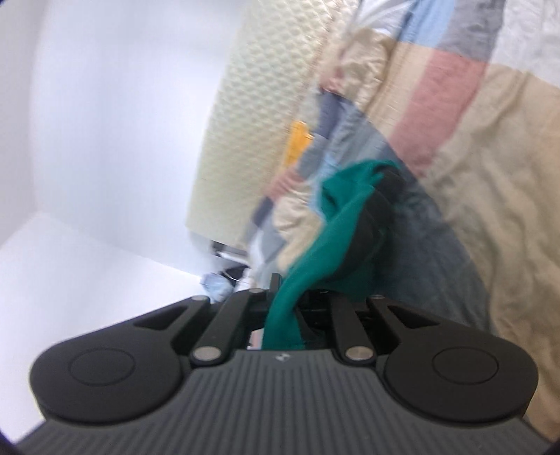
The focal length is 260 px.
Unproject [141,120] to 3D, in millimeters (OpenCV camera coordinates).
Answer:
(-793, -540, 1218)

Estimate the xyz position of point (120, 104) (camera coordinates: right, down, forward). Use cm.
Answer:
(-92.9, -64.1, 116.1)

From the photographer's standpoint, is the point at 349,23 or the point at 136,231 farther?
the point at 136,231

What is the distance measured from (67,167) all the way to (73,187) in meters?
0.162

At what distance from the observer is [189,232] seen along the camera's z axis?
1620 mm

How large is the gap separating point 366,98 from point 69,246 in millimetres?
2169

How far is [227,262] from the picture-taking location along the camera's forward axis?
1.751 metres

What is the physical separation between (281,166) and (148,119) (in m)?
0.795

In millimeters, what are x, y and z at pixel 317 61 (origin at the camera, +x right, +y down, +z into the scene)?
(142, -666, 959)

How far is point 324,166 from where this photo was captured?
76.6 centimetres

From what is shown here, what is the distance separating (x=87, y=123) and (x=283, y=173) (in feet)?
4.362

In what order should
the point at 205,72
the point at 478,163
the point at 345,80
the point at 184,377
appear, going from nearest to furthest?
the point at 184,377
the point at 478,163
the point at 345,80
the point at 205,72

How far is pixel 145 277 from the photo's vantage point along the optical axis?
1649 mm

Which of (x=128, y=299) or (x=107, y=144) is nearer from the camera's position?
(x=107, y=144)

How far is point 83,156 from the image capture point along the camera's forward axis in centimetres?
131.8

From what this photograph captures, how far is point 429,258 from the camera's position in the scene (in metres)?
0.315

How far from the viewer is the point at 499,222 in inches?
9.00

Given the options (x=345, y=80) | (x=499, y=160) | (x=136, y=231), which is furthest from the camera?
(x=136, y=231)

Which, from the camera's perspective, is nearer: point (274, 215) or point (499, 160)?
point (499, 160)

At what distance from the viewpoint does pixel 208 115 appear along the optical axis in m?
1.209

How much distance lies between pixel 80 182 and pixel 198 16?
4.470 ft

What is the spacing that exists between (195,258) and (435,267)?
1.681m

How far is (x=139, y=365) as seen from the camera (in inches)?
1.84
